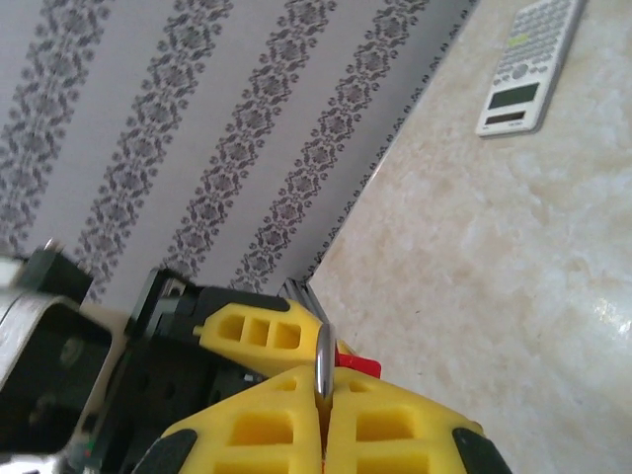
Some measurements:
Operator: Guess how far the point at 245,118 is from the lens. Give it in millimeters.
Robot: Depth: 632 millimeters.
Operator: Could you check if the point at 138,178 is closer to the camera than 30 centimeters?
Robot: No.
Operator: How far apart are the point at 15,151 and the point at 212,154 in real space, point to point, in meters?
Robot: It comes to 0.278 meters.
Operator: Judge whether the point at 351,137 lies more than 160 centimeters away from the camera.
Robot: No.
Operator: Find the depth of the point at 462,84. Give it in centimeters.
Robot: Estimated at 54.2 centimeters.
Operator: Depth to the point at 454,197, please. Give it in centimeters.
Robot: Maybe 48.0 centimeters.
